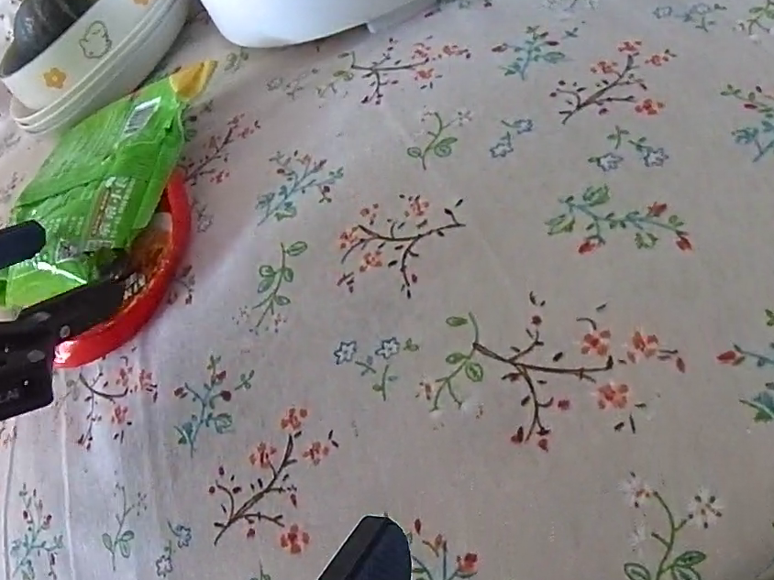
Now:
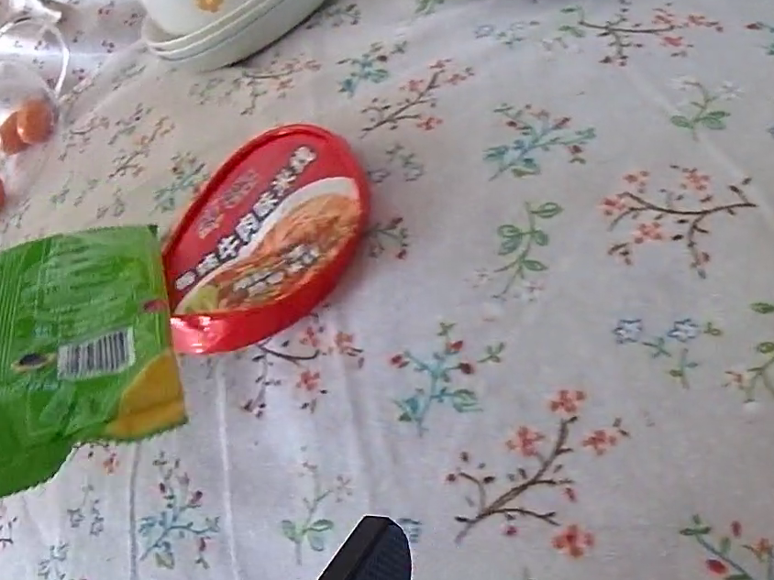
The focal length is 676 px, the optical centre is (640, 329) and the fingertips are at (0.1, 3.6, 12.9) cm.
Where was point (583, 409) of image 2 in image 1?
[306, 424]
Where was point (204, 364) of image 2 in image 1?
[53, 406]
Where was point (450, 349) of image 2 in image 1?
[216, 379]
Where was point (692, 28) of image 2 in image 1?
[444, 59]
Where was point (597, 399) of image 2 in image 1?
[317, 414]
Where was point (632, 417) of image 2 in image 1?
[342, 429]
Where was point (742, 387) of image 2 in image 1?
[429, 396]
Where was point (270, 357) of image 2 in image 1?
[96, 397]
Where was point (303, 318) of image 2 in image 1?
[118, 361]
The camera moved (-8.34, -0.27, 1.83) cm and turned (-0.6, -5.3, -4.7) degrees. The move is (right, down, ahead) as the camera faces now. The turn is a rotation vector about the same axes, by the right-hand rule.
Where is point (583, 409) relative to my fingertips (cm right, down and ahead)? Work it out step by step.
In image 1: (306, 424)
Lens distortion: too large to triangulate
Depth ≈ 21.1 cm
Right of the camera = (x - centre x) * depth / focal length = (583 - 640) * 21.1 / 676 = -1.8 cm
Down from the camera = (y - centre y) * depth / focal length = (409 - 329) * 21.1 / 676 = 2.5 cm
From the fingertips = (right, down, depth) - fingertips = (-1.8, 2.5, 21.1) - (0.1, 3.6, 12.9) = (-1.9, -1.1, 8.2) cm
If I closed now, would that point be between the fingertips? no
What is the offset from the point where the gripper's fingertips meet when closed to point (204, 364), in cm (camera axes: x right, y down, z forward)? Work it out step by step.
In image 1: (53, 406)
Lens distortion: too large to triangulate
Depth ≈ 24.5 cm
Right of the camera ≈ -18.6 cm
Down from the camera ≈ 1.5 cm
From the fingertips = (right, down, depth) - fingertips = (-18.6, 1.5, 24.5) - (0.1, 3.6, 12.9) = (-18.7, -2.1, 11.6) cm
If I closed now, would that point be between the fingertips? no
